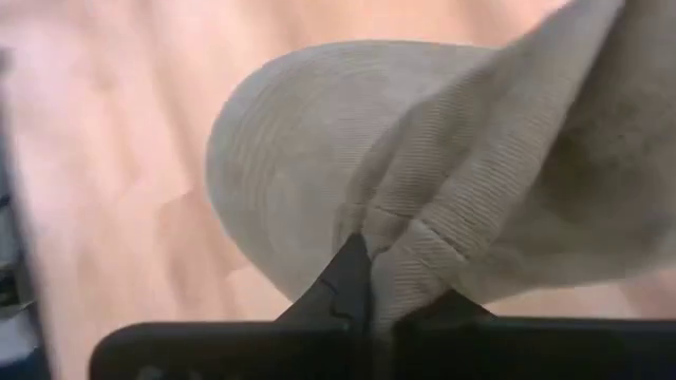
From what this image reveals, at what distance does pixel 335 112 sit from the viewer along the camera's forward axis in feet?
0.411

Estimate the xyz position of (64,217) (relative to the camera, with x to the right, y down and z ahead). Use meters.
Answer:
(-0.267, 0.025, 0.335)

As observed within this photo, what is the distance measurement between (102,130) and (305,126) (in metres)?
0.300

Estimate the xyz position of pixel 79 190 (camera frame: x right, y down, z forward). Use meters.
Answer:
(-0.251, -0.002, 0.333)

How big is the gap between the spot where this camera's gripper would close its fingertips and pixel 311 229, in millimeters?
26

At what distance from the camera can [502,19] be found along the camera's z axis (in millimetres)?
239

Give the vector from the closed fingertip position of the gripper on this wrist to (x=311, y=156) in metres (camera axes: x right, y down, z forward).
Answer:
(-0.020, -0.031, 0.015)

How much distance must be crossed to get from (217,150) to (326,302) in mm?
102

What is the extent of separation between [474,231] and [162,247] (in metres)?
0.291

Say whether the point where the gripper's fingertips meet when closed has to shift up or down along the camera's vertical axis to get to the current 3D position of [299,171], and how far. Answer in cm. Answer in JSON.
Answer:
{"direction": "up", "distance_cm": 2.6}

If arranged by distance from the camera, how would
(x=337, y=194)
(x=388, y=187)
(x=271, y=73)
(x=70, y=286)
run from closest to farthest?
(x=388, y=187) → (x=337, y=194) → (x=271, y=73) → (x=70, y=286)

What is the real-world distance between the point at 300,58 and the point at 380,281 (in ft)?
0.335

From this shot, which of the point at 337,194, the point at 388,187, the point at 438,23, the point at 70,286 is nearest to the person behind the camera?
the point at 388,187

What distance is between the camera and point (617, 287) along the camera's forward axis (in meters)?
0.206

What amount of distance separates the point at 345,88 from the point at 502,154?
2.76 inches

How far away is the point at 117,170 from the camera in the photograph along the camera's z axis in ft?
1.055

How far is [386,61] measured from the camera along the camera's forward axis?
0.426 feet

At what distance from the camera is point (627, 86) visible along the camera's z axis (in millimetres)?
94

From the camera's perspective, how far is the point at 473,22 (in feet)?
0.802

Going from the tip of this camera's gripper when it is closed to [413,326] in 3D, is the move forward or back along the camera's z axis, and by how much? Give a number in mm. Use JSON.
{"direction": "back", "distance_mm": 48}

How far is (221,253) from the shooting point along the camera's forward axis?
11.07 inches

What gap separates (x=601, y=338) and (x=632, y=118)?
92mm

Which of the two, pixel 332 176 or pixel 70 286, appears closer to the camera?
pixel 332 176

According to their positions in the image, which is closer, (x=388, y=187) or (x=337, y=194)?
(x=388, y=187)

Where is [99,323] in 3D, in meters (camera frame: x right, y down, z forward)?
(-0.214, 0.119, 0.309)

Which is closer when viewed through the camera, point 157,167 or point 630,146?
point 630,146

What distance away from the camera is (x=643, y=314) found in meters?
0.201
